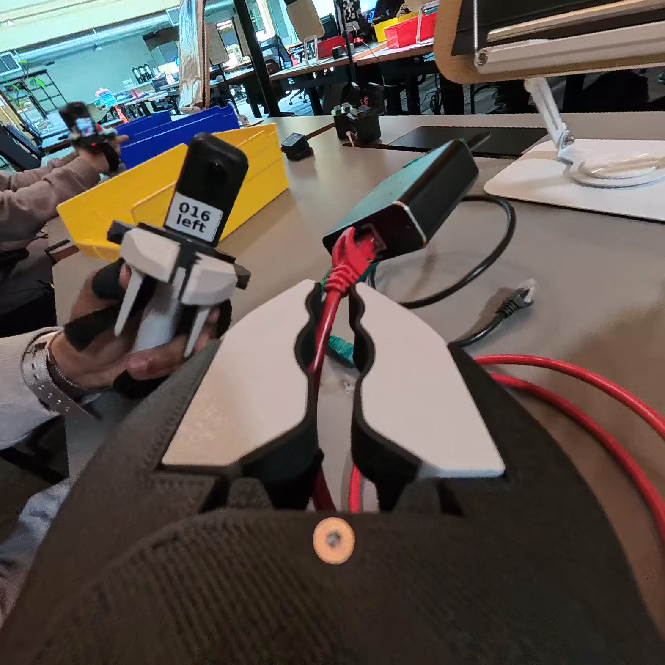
<question>How far back from the lens is point 629,71? Answer in a sentence.</question>
<answer>I'd say 142.6 centimetres.</answer>
<question>How far back from the lens is point 412,221? Answer in a sentence.</question>
<answer>I'd say 12.7 centimetres.</answer>
<question>How far back from the lens is point 39,644? Answer in a sentence.</question>
<answer>I'd say 4.6 centimetres.</answer>
<question>How far back from the lens is point 292,309? Answer in a sentence.</question>
<answer>I'd say 10.9 centimetres.</answer>
<question>How far back from the lens is point 33,124? Answer in a sentence.</question>
<answer>I'd say 441.2 centimetres.</answer>
<question>How far back from the lens is point 565,314? Answer in a sentence.</question>
<answer>I'd say 24.4 centimetres.</answer>
